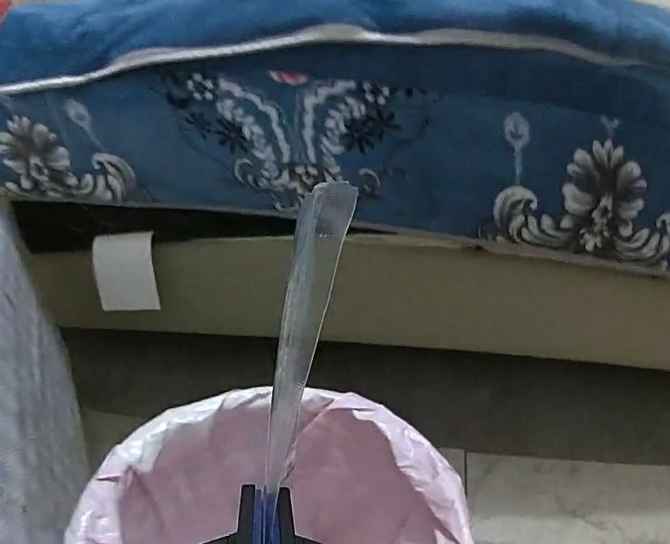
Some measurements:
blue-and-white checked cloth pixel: Not in view.
